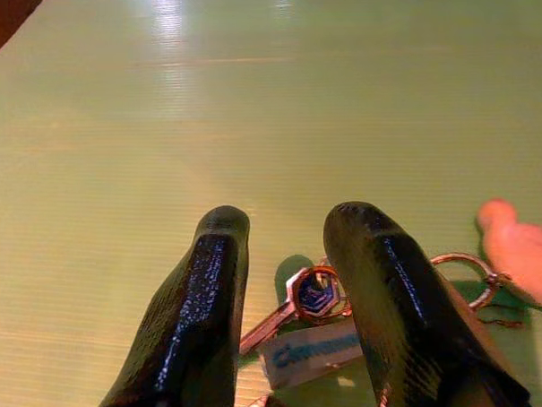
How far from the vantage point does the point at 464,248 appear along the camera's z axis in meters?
0.127

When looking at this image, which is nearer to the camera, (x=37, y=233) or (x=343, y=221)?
(x=343, y=221)

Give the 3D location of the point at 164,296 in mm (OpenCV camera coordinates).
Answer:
(-20, 17, 67)

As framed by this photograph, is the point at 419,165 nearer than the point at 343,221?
No

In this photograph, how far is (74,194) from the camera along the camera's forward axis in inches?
6.68

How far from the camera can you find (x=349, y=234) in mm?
86

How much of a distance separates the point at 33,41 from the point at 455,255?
30.8 cm

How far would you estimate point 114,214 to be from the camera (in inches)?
6.25

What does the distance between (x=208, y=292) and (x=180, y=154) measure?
0.122 m

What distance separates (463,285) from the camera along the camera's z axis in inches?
4.92

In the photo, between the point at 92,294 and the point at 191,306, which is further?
the point at 92,294

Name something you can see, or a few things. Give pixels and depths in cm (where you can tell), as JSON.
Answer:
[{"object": "ring", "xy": [468, 274]}, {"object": "keys", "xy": [315, 297], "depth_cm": 12.1}]

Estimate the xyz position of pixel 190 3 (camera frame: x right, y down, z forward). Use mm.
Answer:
(-59, -147, 262)

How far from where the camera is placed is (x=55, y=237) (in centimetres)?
15.7

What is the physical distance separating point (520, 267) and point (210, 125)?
0.470 feet

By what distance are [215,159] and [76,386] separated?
10.3cm

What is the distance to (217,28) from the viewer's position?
0.238 meters

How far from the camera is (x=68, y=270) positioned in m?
0.146
